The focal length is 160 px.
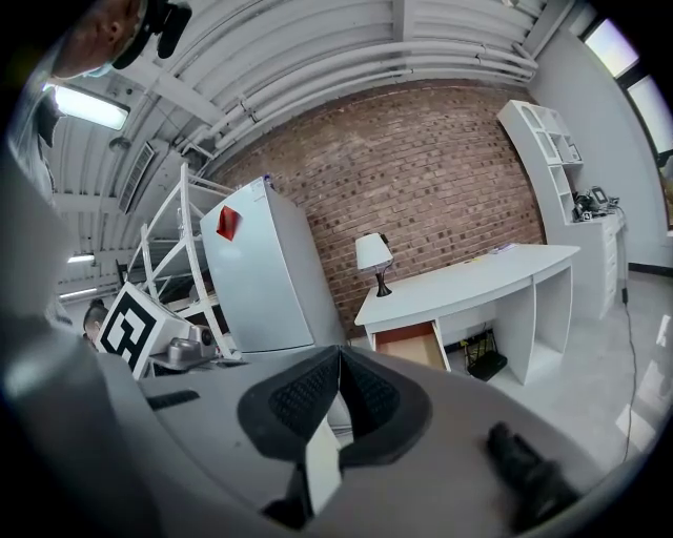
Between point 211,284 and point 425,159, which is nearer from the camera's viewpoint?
point 425,159

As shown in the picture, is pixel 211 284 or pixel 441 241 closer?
pixel 441 241

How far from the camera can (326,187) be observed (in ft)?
4.10

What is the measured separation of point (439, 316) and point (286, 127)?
2005 mm

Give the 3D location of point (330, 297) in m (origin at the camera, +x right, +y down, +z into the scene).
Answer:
(-0.075, 0.243, 1.224)

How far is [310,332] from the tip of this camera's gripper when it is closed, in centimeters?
67.6

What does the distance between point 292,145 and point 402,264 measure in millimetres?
1472

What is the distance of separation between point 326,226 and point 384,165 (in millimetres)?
696

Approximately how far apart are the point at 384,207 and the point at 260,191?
2.927ft

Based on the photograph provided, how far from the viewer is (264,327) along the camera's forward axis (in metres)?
0.74

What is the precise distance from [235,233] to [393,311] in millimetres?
863

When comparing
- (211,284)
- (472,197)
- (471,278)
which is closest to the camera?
(471,278)

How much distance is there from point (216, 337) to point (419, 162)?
1922 mm

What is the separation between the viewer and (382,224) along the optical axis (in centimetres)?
119.7

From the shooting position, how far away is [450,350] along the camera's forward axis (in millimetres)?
1110

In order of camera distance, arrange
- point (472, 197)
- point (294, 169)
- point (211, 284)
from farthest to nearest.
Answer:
point (211, 284), point (294, 169), point (472, 197)

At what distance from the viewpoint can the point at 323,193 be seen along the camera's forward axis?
1.26 metres

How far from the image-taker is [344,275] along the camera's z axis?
50.77 inches

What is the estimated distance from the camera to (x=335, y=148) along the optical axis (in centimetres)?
119.9

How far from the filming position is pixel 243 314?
0.76 m

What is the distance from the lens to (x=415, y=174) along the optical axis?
1.10m

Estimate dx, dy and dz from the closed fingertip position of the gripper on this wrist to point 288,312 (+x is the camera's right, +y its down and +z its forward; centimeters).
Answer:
(-23.6, 16.3, 60.5)

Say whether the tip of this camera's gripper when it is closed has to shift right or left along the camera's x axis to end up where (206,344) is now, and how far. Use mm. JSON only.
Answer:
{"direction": "left", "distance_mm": 131}

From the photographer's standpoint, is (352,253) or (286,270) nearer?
(286,270)

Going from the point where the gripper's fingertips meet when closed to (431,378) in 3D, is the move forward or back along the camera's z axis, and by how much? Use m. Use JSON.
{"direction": "back", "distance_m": 0.051}

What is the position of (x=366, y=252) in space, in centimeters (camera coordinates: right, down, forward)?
(14.6, -7.9, 87.5)

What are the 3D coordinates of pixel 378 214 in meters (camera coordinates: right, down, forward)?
(0.295, -0.408, 1.196)
